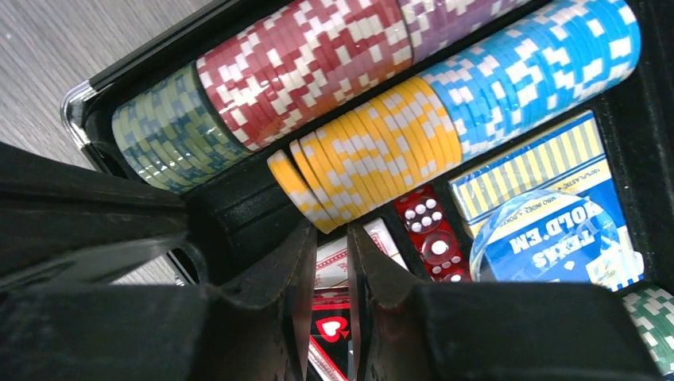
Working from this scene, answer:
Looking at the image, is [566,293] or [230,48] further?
[230,48]

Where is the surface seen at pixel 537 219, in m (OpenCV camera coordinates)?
(0.085, 0.012, 0.147)

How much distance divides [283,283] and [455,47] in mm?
109

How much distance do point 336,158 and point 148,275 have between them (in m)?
0.130

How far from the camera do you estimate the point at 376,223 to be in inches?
6.00

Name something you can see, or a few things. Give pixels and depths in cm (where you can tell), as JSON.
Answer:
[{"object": "red card deck", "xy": [335, 262], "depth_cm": 15.6}, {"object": "dice", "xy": [430, 229], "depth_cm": 15.2}, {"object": "orange chips", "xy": [373, 159], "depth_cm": 12.2}, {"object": "clear dealer button", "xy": [548, 238]}]

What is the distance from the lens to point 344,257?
6.13 inches

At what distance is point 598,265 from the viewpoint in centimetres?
15.4

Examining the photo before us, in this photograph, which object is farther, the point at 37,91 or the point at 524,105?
the point at 37,91

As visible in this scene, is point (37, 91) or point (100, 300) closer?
point (100, 300)

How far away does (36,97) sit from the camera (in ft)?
0.508

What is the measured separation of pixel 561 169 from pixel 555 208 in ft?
0.055

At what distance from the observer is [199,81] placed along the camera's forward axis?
0.114 metres

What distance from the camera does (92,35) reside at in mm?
149

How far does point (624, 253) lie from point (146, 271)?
0.777 feet

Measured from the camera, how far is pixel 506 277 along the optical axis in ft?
0.505

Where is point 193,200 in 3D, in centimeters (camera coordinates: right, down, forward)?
(-6.4, 0.4, 15.2)

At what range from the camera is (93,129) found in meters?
0.122
